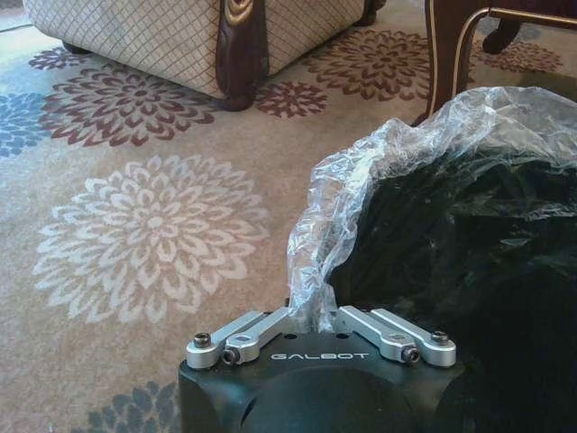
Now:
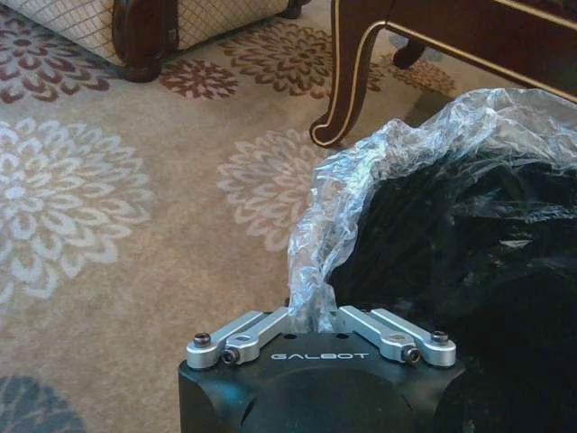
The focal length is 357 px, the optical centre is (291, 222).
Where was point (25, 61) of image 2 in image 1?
[145, 108]
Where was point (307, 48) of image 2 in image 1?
[389, 51]
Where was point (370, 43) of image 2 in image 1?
[472, 33]
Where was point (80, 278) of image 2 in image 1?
[219, 293]
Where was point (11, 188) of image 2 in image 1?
[151, 219]
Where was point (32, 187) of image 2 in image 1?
[167, 215]
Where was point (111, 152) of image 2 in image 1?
[225, 177]
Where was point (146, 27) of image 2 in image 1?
[243, 60]
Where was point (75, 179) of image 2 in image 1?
[200, 205]
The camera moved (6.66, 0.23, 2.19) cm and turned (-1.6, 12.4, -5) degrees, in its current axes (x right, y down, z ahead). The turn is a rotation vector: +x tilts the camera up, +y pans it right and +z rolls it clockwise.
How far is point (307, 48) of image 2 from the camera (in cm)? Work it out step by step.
Match in image 1: (389, 51)
Lens distortion: small
Without the rotation = (389, 51) rotated by (1.6, -12.4, 5) degrees = (325, 51)
Shift in x = 325 - 307 = 18 px
Pixels from centre = 325 - 291 = 34 px
Depth = (focal length * move right - pixels from centre * move ahead) / shift = (357 * 6.66 - 34 * 2.19) / 18 = (2377.62 - 74.46) / 18 = 2303.16 / 18 = 128.0 cm
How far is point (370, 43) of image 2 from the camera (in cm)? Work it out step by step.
Match in image 1: (472, 33)
Lens distortion: small
Without the rotation = (472, 33) rotated by (1.6, -12.4, 5) degrees = (400, 49)
Shift in x = 400 - 370 = 30 px
Pixels from centre = 400 - 291 = 109 px
Depth = (focal length * move right - pixels from centre * move ahead) / shift = (357 * 6.66 - 109 * 2.19) / 30 = (2377.62 - 238.71) / 30 = 2138.91 / 30 = 71.3 cm
